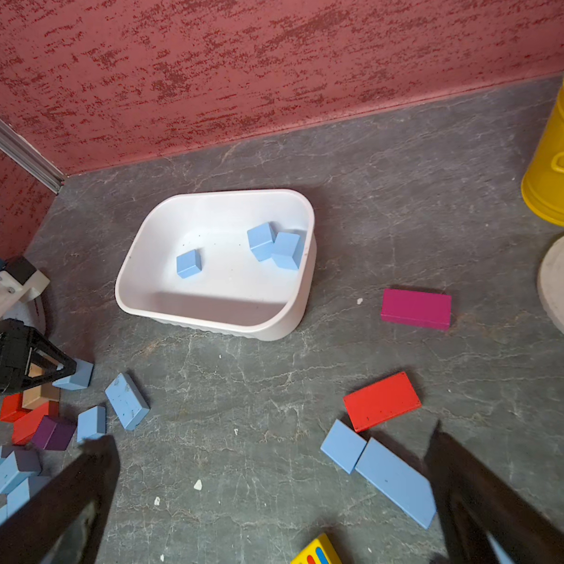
<question>A scan reads the image's pixels row by row starting from the bottom. Which does it reach first, the magenta block seen at (410,308) or the brick seen at (344,445)?</question>
<answer>the brick</answer>
<question>With pixel x increasing to the right, is the red block seen at (388,398)'s x-coordinate minus the image centre's x positive or negative?</question>
<answer>positive</answer>
<question>If you rotated this photo by 180 degrees, would the magenta block seen at (410,308) be the lower of the two, compared with the brick seen at (344,445)?</question>
<answer>yes</answer>
<question>If this photo were flipped vertically, which side would the magenta block seen at (410,308) be on, right or left?</question>
<answer>right</answer>
<question>As the camera sees it, are both 'the gripper isn't left of the brick seen at (344,445)' and 'the brick seen at (344,445) isn't right of the gripper' true?</question>
<answer>no</answer>
